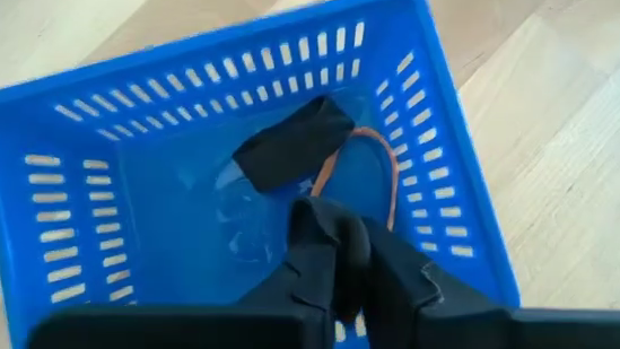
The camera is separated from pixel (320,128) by 153 mm.
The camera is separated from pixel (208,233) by 168 mm.
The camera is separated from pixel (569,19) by 174 mm.
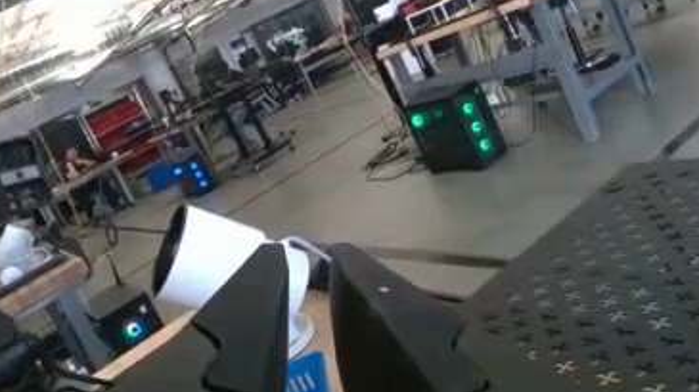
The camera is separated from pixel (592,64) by 3758 mm.
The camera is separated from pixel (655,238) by 288 mm.
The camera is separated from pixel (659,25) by 4774 mm.
